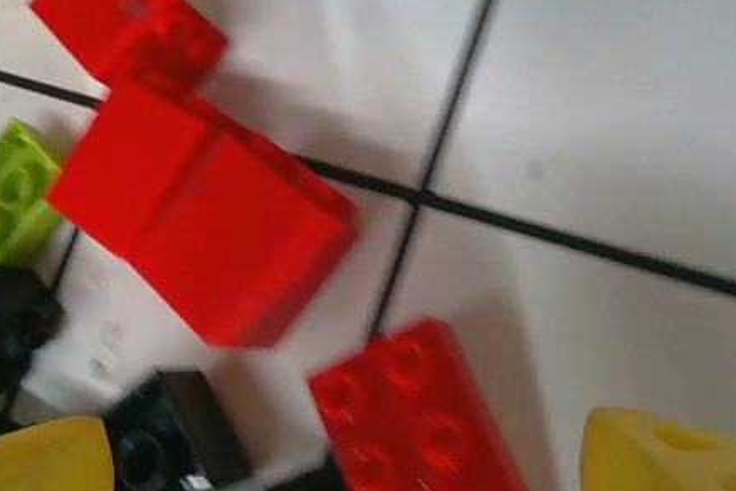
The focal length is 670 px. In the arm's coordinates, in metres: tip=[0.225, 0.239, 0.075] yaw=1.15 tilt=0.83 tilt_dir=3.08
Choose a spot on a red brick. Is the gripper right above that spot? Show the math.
Red brick: pixel (439, 468)
Spot straight below the gripper: (419, 436)
Error right in the image ≈ 0.004 m
Error up in the image ≈ -0.006 m
Image right, in the arm's axes = (cos(yaw), sin(yaw)) = (cos(1.15), sin(1.15)) = (0.408, 0.913)
Image up, in the arm's axes = (-sin(yaw), cos(yaw)) = (-0.913, 0.408)
Move = error right · image right + error up · image up = 0.004 · (0.408, 0.913) + (-0.006) · (-0.913, 0.408) = (0.007, 0.001) m
New position = tip + move = (0.225, 0.239) + (0.007, 0.001) = (0.232, 0.240) m
Distance to move = √(0.007² + 0.001²) = 0.007 m
Lined up (within 0.02 m)? 0.007 < 0.02, so yes
